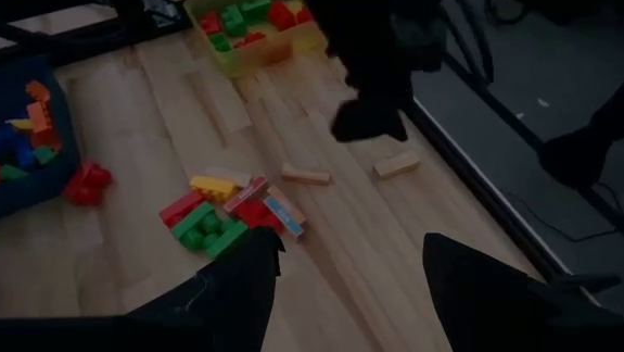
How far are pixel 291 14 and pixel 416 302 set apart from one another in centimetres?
60.0

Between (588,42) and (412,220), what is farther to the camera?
(588,42)

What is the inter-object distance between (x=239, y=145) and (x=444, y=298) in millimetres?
542

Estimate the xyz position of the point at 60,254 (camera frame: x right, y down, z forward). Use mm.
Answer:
(-358, 112, 503)

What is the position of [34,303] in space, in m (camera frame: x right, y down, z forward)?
(-0.368, 0.169, 0.468)

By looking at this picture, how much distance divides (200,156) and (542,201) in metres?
1.509

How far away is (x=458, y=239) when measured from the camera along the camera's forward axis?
509 mm

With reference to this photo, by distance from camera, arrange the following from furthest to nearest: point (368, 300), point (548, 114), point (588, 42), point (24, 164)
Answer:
1. point (588, 42)
2. point (548, 114)
3. point (24, 164)
4. point (368, 300)

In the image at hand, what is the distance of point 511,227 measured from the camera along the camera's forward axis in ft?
1.688

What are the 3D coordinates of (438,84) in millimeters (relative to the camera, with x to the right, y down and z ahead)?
(676, -487, 1862)

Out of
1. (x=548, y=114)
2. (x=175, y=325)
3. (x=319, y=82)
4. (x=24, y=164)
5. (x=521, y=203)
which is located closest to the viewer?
(x=175, y=325)

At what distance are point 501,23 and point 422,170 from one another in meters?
2.067

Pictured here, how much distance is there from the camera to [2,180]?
1.752ft

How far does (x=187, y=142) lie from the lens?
23.81 inches

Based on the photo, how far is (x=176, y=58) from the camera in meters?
0.716

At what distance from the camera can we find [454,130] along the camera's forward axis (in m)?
1.699

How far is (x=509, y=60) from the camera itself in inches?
77.49

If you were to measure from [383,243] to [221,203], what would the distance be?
9.76 inches

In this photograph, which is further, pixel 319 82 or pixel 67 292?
pixel 319 82

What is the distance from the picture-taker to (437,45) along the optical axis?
0.358 m

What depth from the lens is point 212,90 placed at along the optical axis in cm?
66.9

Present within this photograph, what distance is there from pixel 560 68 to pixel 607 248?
1066 mm

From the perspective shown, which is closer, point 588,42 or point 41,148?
point 41,148
